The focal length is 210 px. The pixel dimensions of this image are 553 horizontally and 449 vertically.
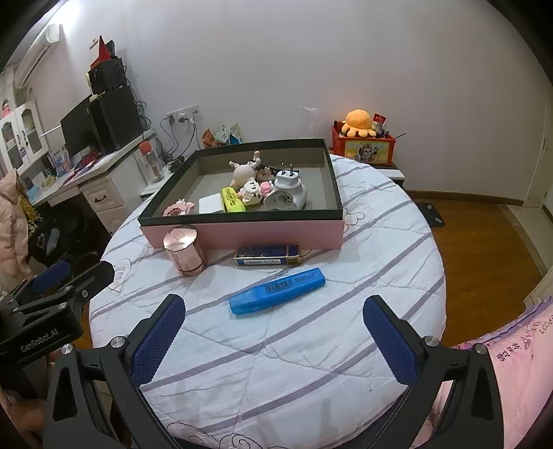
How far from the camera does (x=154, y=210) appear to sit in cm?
30.7

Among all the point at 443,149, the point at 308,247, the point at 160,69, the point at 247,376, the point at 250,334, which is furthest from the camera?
the point at 443,149

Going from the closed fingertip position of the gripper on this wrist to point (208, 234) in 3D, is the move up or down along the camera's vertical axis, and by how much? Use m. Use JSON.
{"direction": "up", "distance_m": 0.039}

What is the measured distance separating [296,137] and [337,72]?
0.487 metres

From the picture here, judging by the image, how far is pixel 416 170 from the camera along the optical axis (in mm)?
1239

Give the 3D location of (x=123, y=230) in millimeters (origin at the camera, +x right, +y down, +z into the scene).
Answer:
(-298, -12, 352)

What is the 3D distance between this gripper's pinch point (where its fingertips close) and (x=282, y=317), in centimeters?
8.8

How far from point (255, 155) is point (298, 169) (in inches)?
3.56

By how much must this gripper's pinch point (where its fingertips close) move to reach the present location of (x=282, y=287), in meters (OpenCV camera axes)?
(0.010, 0.016, 0.087)

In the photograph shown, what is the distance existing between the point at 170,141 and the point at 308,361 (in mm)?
1485

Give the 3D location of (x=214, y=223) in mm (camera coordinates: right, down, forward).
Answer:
(-70, -15, 252)

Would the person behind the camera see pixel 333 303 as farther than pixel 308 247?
No

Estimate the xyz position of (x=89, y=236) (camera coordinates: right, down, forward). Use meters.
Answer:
(-1.702, -0.001, 1.438)

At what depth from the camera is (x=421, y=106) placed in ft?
2.983

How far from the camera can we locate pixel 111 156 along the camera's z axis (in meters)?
0.848

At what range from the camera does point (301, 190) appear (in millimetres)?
294

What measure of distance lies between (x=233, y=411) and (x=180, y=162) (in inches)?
53.88

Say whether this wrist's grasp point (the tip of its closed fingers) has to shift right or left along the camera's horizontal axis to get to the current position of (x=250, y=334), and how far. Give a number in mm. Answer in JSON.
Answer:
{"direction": "left", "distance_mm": 23}

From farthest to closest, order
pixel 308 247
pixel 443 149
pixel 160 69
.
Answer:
pixel 443 149, pixel 160 69, pixel 308 247

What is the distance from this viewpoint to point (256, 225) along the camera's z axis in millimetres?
246

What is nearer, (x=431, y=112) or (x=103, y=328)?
(x=103, y=328)

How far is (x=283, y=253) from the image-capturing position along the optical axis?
0.823 feet

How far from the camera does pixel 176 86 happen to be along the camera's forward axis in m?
0.967

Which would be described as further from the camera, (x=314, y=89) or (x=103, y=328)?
(x=314, y=89)

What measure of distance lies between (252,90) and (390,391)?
1.320 metres

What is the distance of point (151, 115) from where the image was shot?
109.3cm

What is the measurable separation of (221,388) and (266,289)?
0.110 meters
